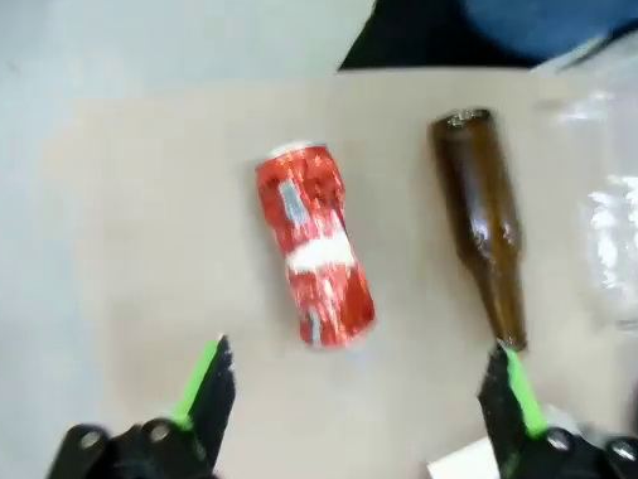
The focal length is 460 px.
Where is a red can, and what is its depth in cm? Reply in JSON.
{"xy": [301, 189], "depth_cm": 28.1}
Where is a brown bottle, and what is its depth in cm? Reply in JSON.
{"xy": [474, 182], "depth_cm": 31.7}
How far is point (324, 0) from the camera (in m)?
1.313
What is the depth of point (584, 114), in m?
0.406
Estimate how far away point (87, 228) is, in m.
0.296
